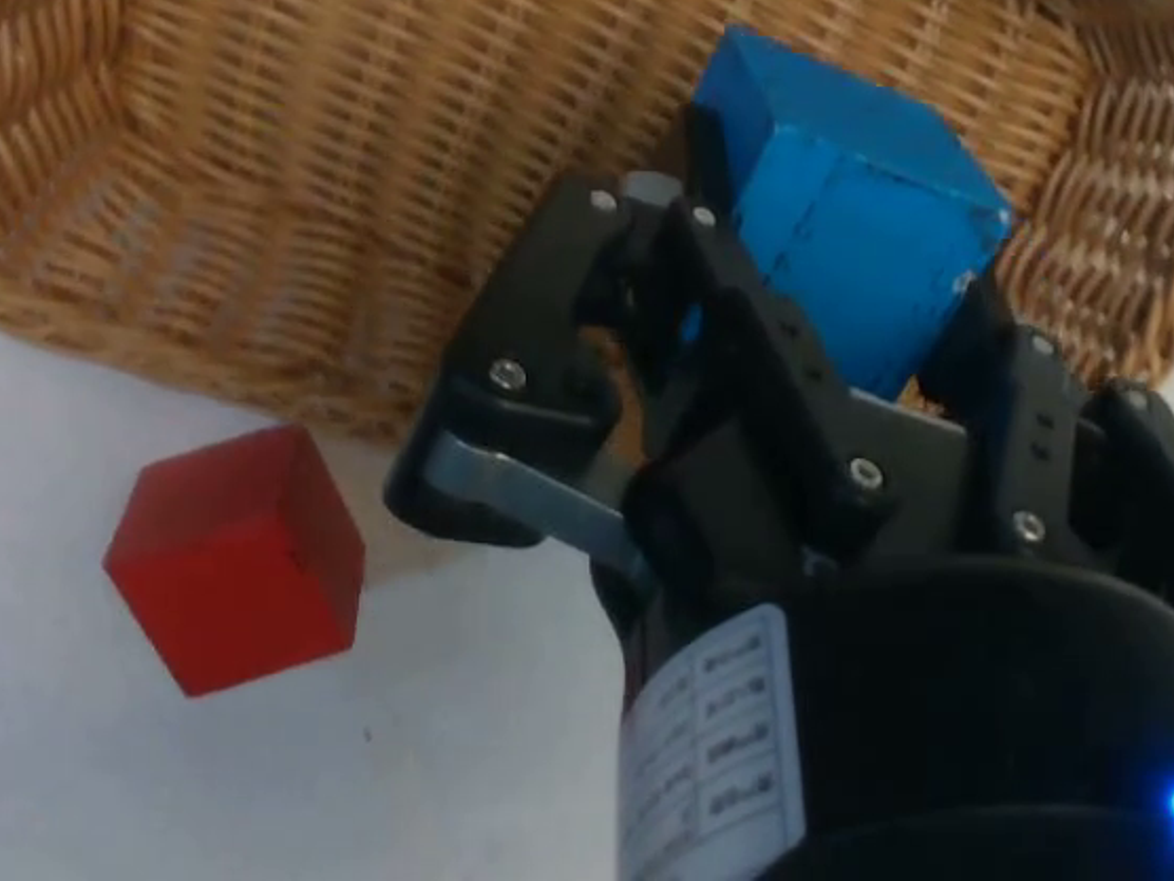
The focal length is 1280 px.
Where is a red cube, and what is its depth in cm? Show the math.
Pixel: (239, 560)
Edges: (123, 599), (353, 522)
Apparent span = sqrt((353 - 123)**2 + (599 - 522)**2) = 243 px
Actual span ~ 6.9 cm
Depth = focal length * actual span / apparent span = 1280 * 6.9 / 243 = 36.3 cm
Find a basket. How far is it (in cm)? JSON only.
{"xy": [362, 140], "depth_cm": 32.9}
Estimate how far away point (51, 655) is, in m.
0.405
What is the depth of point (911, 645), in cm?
11.4
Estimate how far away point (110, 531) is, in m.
0.388
